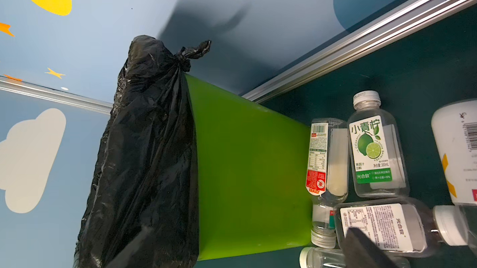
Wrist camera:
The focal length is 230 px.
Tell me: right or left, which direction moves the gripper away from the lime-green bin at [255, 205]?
Left
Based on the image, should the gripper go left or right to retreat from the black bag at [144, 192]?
Right
